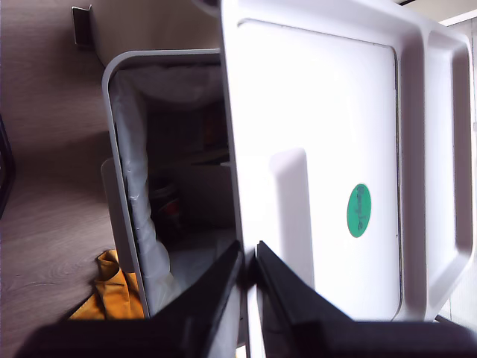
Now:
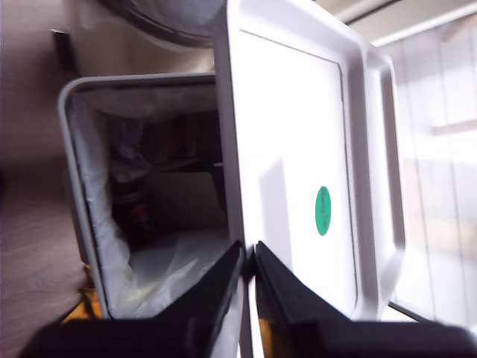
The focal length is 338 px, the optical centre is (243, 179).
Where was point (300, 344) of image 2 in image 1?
on the gripper
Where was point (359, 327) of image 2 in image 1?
on the gripper
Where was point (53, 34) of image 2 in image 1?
[72, 11]
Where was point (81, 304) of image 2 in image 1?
[92, 297]
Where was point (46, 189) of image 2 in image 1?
[59, 176]
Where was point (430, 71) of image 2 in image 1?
out of view
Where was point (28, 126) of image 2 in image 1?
[42, 108]
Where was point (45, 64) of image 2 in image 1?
[62, 43]
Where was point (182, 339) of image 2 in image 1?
on the gripper
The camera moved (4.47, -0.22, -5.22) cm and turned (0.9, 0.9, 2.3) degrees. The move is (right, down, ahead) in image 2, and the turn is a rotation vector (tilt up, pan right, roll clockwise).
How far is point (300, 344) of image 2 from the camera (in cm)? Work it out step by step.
Same point in image 1: it moves with the camera, so can't triangulate
Depth by eye ≈ 6.5 cm
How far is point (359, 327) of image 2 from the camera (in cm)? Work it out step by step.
Same point in image 1: it moves with the camera, so can't triangulate
Depth by eye ≈ 5.6 cm
